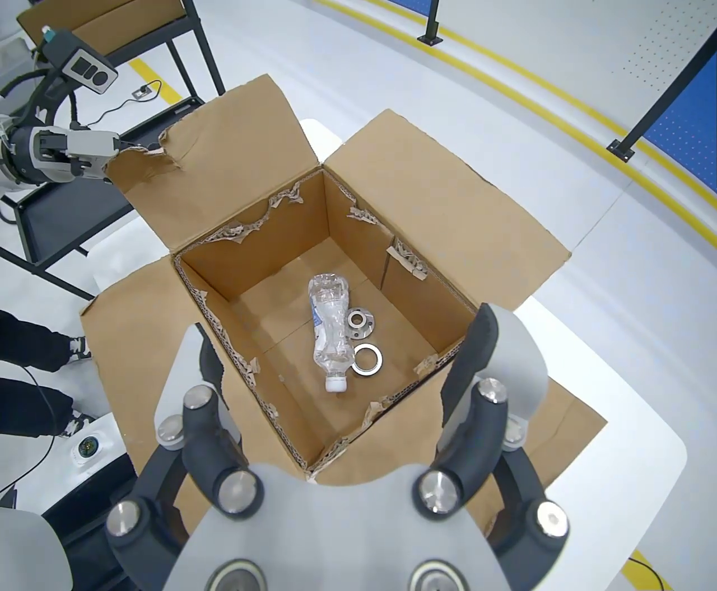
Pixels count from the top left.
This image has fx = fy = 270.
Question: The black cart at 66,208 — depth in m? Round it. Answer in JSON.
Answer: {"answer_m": 0.73}

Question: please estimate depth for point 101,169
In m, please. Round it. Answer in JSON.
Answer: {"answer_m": 0.28}

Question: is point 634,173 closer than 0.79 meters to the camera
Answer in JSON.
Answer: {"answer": false}

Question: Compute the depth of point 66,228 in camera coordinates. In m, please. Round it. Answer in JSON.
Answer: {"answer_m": 0.69}

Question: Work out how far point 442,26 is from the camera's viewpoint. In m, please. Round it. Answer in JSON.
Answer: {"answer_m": 1.92}

